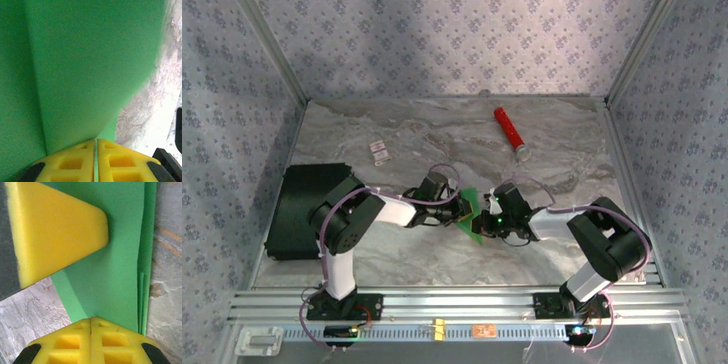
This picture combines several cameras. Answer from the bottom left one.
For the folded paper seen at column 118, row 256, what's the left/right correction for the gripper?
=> right 12mm
